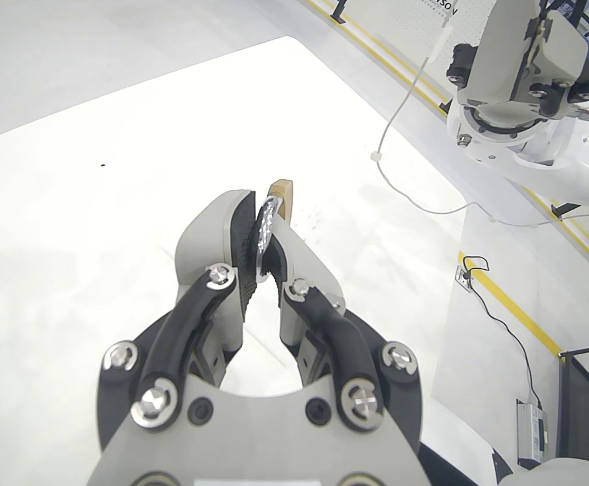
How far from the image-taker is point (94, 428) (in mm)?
215

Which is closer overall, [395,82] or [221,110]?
[221,110]

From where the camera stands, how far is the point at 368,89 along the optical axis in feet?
7.30

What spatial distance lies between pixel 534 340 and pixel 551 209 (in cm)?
184.7

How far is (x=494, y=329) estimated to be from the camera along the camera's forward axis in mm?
1614

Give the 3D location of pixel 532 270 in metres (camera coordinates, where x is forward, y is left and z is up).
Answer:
(2.093, -1.686, -0.194)

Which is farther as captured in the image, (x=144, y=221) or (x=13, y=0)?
(x=13, y=0)

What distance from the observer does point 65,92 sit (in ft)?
3.33

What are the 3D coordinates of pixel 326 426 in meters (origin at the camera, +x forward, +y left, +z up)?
(0.063, -0.007, -0.039)

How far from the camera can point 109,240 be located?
0.887 ft

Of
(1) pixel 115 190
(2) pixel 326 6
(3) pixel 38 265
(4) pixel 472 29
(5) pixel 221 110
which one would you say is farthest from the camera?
(2) pixel 326 6

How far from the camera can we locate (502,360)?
5.049 ft

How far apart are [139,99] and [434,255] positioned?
554mm

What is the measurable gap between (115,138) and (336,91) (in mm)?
486

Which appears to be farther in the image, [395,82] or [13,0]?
[395,82]

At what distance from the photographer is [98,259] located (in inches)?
10.19

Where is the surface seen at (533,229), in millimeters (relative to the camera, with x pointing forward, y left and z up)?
(2420, -1979, 107)

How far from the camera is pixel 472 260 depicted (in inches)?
70.48

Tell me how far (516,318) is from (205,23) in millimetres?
2647

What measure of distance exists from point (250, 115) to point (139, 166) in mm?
213

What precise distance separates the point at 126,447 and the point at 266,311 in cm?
28.1

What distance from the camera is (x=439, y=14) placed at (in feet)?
7.22

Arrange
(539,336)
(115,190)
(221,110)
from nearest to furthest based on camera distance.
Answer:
(115,190) → (221,110) → (539,336)
